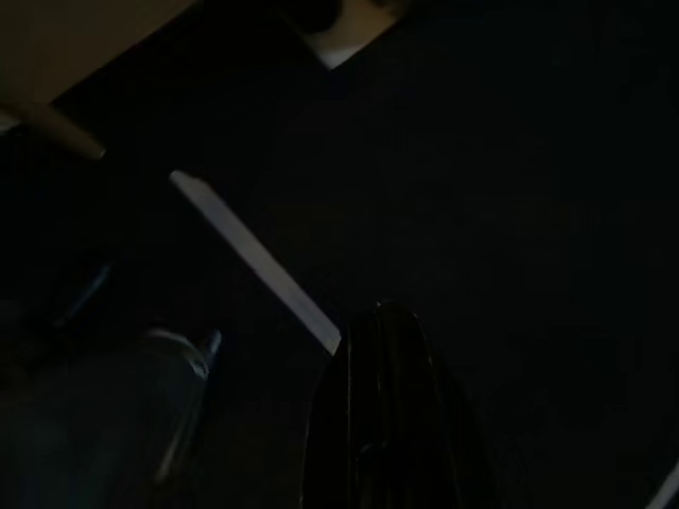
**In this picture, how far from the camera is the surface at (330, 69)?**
Around 65.2 cm.

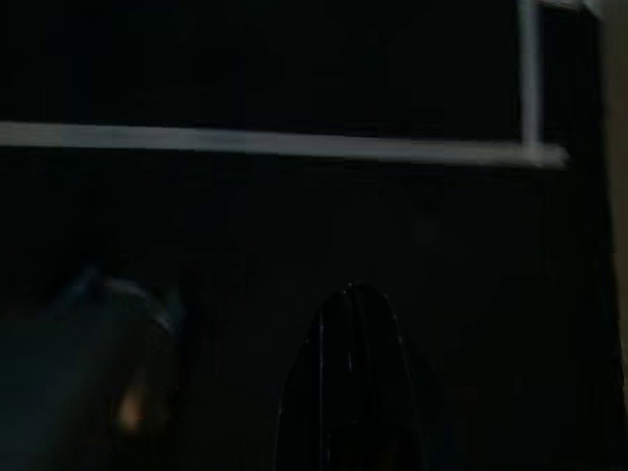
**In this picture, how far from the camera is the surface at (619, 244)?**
Around 68.0 cm.

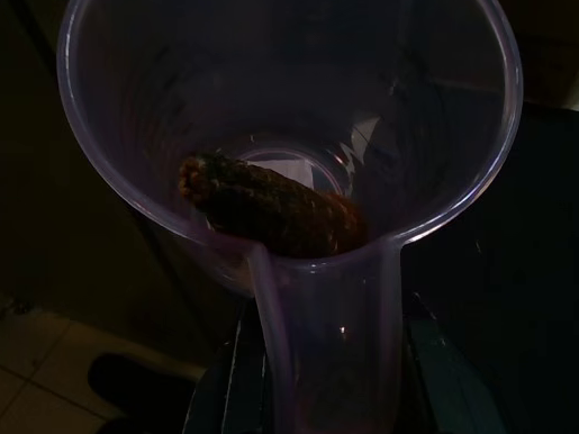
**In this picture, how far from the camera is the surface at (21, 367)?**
Around 79.0 cm.

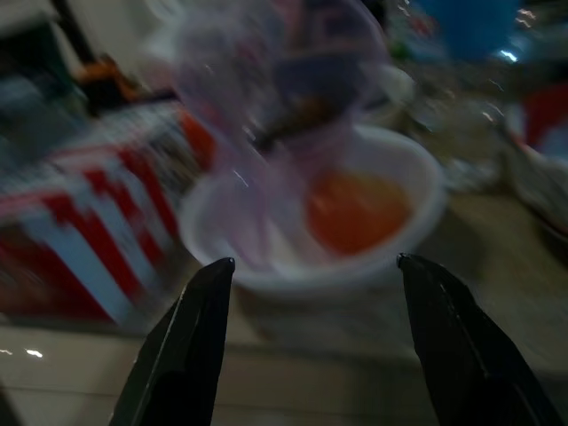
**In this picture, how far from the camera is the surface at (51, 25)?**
Around 39.9 cm.

